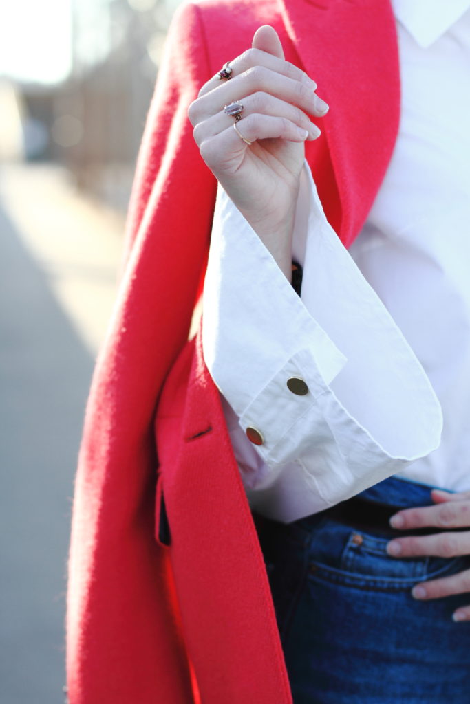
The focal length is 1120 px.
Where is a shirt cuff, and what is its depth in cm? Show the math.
Location: (316, 350)
Edge pixels: (219, 187), (369, 482)
Apparent size = sqrt((369 - 219)^2 + (482 - 187)^2) = 331 px
Real size ≈ 21.0 cm
Distance = focal length * real size / apparent size = 1120 * 21.0 / 331 = 71.1 cm
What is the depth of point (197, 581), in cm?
75.8
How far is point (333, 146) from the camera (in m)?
0.733
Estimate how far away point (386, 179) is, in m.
0.784
